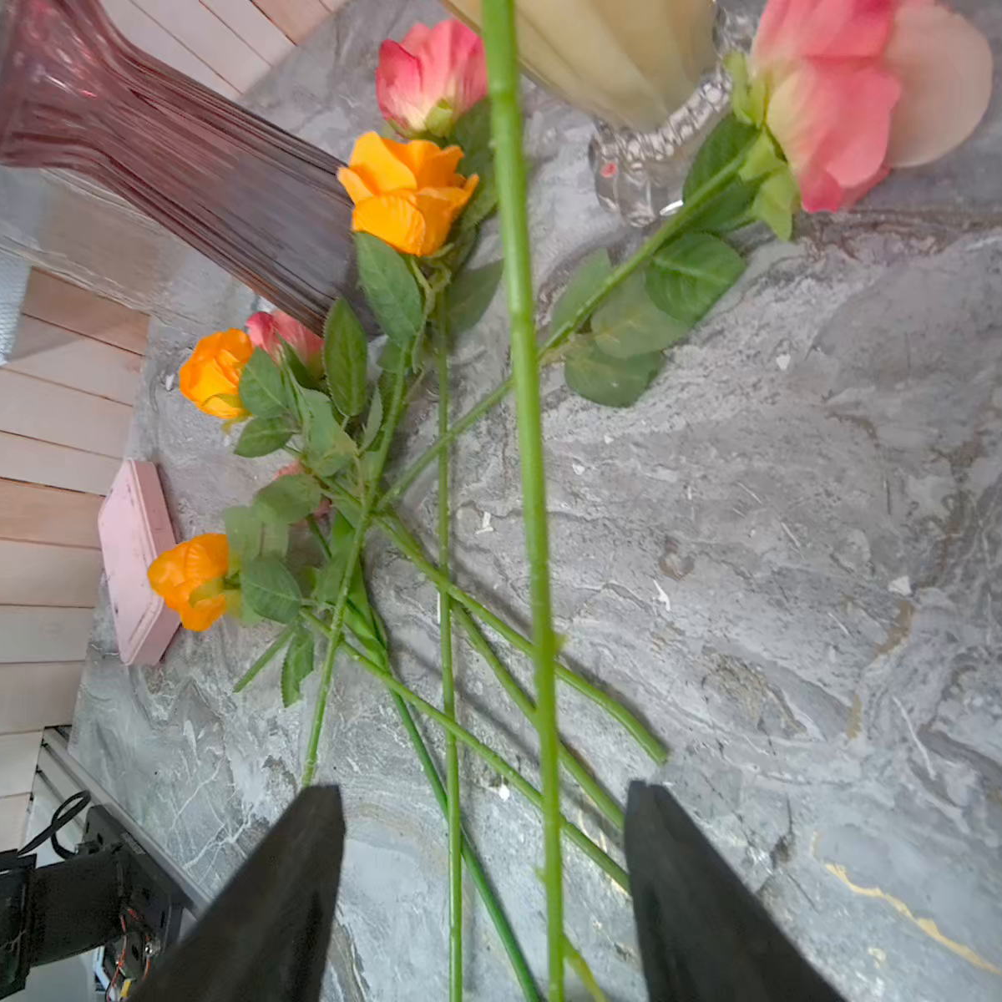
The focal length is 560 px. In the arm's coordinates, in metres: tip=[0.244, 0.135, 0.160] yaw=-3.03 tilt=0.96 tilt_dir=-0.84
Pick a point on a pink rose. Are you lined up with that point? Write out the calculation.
Pink rose: pixel (872, 71)
Going straight down, the gripper lands at: (750, 729)
Gap right in the picture ≈ 0.072 m
Gap up in the picture ≈ 0.182 m
Picture right, in the arm's axes = (cos(yaw), sin(yaw)) = (cos(-3.03), sin(-3.03)) = (-0.994, -0.111)
Picture up, in the arm's axes = (-sin(yaw), cos(yaw)) = (0.111, -0.994)
Move = gap right × picture right + gap up × picture up = 0.072 × (-0.994, -0.111) + 0.182 × (0.111, -0.994) = (-0.051, -0.189) m
Goal = tip + move = (0.244, 0.135) + (-0.051, -0.189) = (0.193, -0.054) m
Length of the move = √((-0.051)² + (-0.189)²) = 0.196 m
Lined up (within 0.02 m)? 0.196 ≥ 0.02, so no
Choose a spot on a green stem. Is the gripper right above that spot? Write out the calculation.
Green stem: pixel (544, 641)
Going straight down, the gripper lands at: (750, 729)
Gap right in the picture ≈ -0.086 m
Gap up in the picture ≈ 0.030 m
Picture right, in the arm's axes = (cos(yaw), sin(yaw)) = (cos(-3.03), sin(-3.03)) = (-0.994, -0.111)
Picture up, in the arm's axes = (-sin(yaw), cos(yaw)) = (0.111, -0.994)
Move = gap right × picture right + gap up × picture up = -0.086 × (-0.994, -0.111) + 0.030 × (0.111, -0.994) = (0.089, -0.020) m
Goal = tip + move = (0.244, 0.135) + (0.089, -0.020) = (0.333, 0.115) m
Length of the move = √(0.089² + (-0.020)²) = 0.091 m
Lined up (within 0.02 m)? 0.091 ≥ 0.02, so no
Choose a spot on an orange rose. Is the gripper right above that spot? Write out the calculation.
Orange rose: pixel (194, 565)
Going straight down, the gripper lands at: (750, 729)
Gap right in the picture ≈ -0.369 m
Gap up in the picture ≈ 0.084 m
Picture right, in the arm's axes = (cos(yaw), sin(yaw)) = (cos(-3.03), sin(-3.03)) = (-0.994, -0.111)
Picture up, in the arm's axes = (-sin(yaw), cos(yaw)) = (0.111, -0.994)
Move = gap right × picture right + gap up × picture up = -0.369 × (-0.994, -0.111) + 0.084 × (0.111, -0.994) = (0.376, -0.043) m
Goal = tip + move = (0.244, 0.135) + (0.376, -0.043) = (0.620, 0.092) m
Length of the move = √(0.376² + (-0.043)²) = 0.378 m
Lined up (within 0.02 m)? 0.378 ≥ 0.02, so no
